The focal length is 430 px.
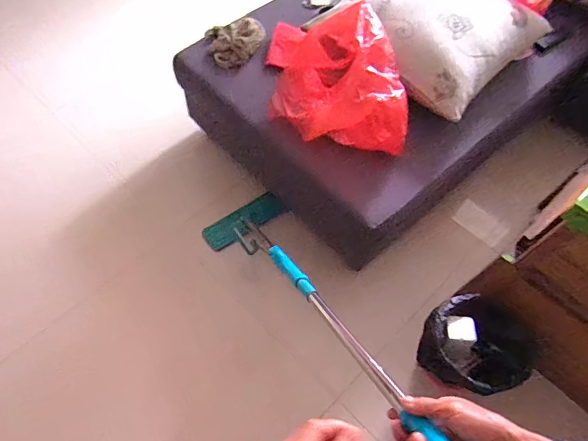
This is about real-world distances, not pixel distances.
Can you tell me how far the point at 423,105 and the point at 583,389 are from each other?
917 mm

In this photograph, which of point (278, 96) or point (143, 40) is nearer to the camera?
point (278, 96)

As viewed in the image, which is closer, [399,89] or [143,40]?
[399,89]

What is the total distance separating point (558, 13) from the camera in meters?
1.512

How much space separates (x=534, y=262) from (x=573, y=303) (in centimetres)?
13.4

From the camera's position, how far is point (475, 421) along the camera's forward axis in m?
0.424

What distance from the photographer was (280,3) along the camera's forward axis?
1.763m

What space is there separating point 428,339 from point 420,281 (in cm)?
77.3

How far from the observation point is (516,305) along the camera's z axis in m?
1.252

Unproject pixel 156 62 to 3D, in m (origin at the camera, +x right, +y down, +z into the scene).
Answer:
(-0.666, -0.755, 2.089)

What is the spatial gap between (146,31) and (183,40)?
0.215 meters

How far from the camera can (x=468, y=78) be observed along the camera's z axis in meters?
1.237

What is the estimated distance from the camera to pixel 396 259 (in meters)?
1.910

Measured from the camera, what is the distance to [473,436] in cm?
42.2

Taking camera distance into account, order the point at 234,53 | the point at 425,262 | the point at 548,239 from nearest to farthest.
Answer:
the point at 548,239, the point at 234,53, the point at 425,262

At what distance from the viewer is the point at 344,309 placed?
191.4 centimetres

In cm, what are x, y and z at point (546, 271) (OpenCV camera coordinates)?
(63.0, 13.4, 112.5)

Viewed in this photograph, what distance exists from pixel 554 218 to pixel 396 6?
717 millimetres

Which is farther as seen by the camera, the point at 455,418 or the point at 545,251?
the point at 545,251

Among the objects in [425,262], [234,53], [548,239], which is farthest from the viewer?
[425,262]

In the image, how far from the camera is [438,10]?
1.248m

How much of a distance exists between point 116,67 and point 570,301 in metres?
2.046

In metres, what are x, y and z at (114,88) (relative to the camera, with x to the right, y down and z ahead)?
(-0.885, -0.642, 2.096)
